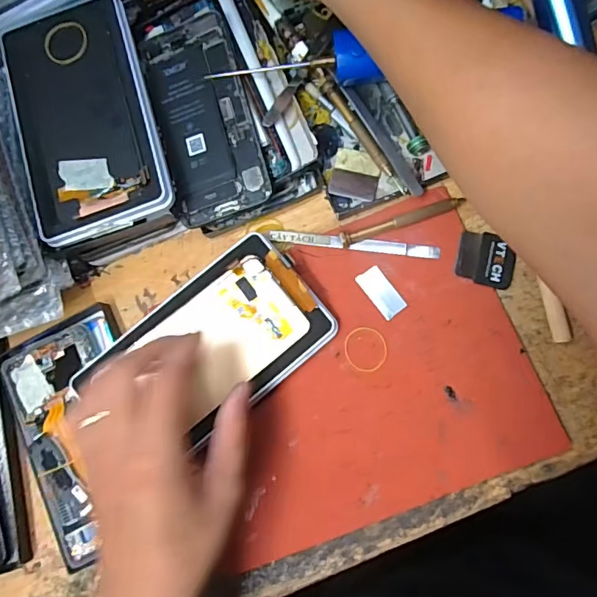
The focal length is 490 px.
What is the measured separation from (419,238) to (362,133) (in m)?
0.09

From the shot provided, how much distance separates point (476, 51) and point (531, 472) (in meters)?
0.27

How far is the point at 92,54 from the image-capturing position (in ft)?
1.22

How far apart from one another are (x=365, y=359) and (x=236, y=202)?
151mm

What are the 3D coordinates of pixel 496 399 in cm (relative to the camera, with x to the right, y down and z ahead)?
(13.8, 7.0, 34.6)

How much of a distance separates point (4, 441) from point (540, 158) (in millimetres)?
420

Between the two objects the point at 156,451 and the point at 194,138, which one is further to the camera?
the point at 194,138

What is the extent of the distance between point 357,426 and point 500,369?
108mm

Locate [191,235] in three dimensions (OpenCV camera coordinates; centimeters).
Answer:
(-8.7, -5.1, 40.1)

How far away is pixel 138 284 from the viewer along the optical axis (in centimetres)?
40.6

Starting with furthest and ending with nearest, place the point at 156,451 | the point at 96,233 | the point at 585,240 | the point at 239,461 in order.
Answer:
1. the point at 96,233
2. the point at 239,461
3. the point at 156,451
4. the point at 585,240

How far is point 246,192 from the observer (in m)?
0.37

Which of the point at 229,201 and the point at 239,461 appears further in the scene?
the point at 229,201

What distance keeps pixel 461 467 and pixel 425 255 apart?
151 millimetres

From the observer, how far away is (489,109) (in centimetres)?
22.3

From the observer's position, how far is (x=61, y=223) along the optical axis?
358 mm

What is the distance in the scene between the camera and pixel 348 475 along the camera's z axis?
35.5 centimetres

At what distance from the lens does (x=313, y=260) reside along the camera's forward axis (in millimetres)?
376

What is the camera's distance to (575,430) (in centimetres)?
34.0

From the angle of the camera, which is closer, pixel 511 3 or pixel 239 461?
pixel 239 461

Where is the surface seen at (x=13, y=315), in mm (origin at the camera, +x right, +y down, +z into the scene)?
(-214, 12, 376)

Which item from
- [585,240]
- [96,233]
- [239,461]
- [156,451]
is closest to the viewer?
[585,240]

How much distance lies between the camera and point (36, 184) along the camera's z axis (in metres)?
0.36
